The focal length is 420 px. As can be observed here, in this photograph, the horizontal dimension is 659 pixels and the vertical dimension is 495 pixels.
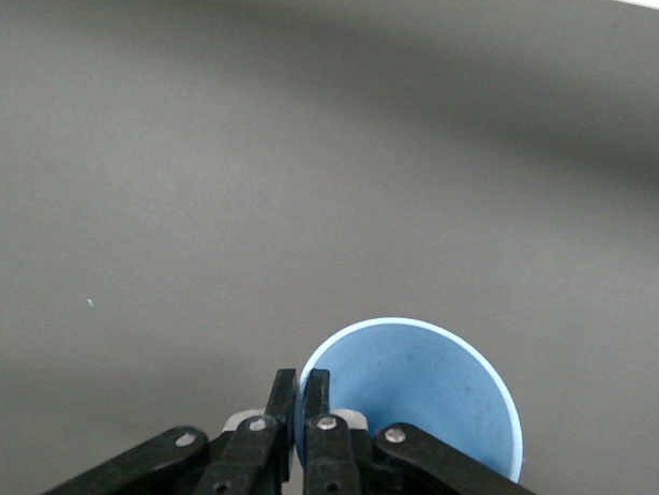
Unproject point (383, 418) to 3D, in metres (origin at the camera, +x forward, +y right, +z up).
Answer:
(0.204, 0.027, -0.085)

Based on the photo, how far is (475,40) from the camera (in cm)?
45.9

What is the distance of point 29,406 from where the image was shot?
0.40 metres

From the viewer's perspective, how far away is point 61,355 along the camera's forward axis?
408 millimetres

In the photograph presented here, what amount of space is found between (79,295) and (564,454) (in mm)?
500

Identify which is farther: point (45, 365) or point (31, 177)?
point (31, 177)

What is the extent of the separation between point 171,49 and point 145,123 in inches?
3.57

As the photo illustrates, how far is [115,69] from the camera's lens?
1.506ft

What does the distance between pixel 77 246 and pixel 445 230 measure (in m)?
0.38

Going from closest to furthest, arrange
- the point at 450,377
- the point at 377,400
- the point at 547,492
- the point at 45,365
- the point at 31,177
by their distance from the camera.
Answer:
the point at 450,377
the point at 377,400
the point at 547,492
the point at 45,365
the point at 31,177

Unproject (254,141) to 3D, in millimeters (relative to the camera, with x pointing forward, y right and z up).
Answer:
(443, -80, 112)

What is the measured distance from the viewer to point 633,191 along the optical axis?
42.9 cm

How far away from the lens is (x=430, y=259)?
420 millimetres

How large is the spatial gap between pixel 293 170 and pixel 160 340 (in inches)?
8.56

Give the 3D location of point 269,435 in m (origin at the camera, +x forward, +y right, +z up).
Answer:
(0.113, -0.017, -0.052)

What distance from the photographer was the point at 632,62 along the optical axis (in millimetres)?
452

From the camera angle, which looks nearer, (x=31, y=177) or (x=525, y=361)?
(x=525, y=361)

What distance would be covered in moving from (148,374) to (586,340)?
433 millimetres

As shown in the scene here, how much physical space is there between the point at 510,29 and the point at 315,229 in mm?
312

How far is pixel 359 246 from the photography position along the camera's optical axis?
42.3 centimetres

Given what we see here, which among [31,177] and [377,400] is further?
[31,177]

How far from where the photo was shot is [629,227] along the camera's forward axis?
423 millimetres

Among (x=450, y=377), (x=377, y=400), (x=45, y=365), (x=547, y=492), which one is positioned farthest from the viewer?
(x=45, y=365)
